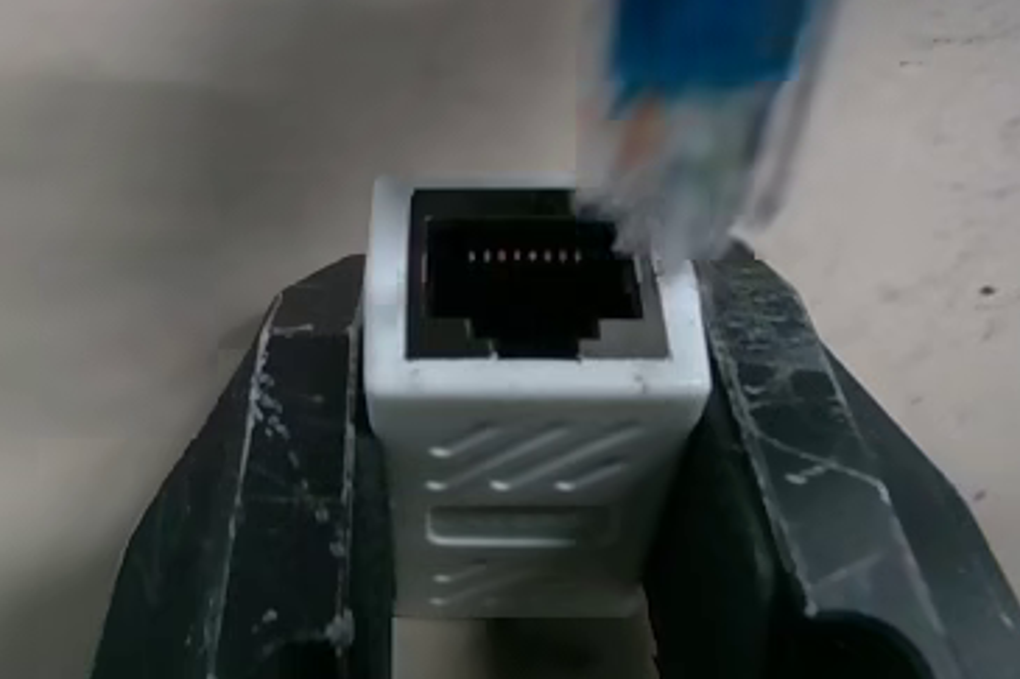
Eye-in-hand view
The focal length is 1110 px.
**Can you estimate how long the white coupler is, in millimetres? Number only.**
31

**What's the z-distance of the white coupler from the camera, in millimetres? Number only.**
69

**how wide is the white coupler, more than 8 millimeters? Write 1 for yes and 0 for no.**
1

